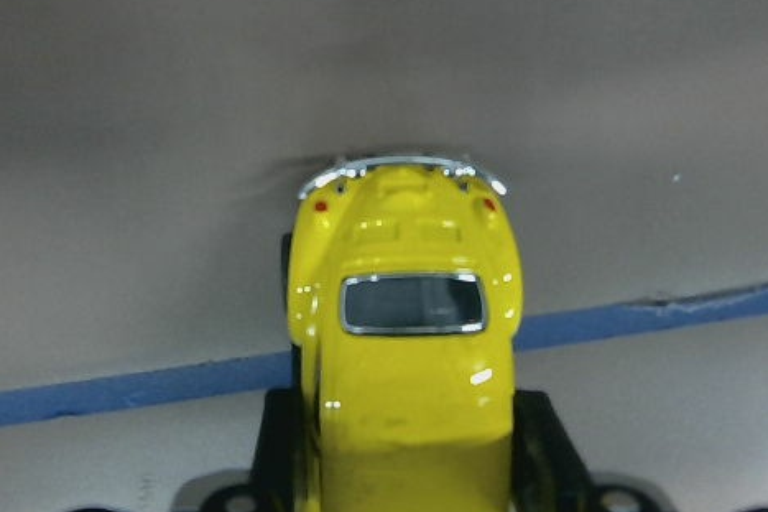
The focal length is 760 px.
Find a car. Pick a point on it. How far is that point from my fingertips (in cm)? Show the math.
Where the fingertips would meet: pixel (403, 436), depth ~ 16.0 cm
Car: pixel (403, 279), depth ~ 13.9 cm
Ahead = object depth - fingertip depth = 13.9 - 16.0 = -2.1 cm
Right of the fingertips ~ -0.2 cm
Down from the fingertips ~ -3.6 cm
Total distance = sqrt(ahead**2 + right**2 + down**2) = sqrt((-2.1)**2 + (-0.2)**2 + (-3.6)**2) = 4.2 cm
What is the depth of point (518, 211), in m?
0.177
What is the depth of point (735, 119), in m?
0.173
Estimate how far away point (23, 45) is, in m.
0.152
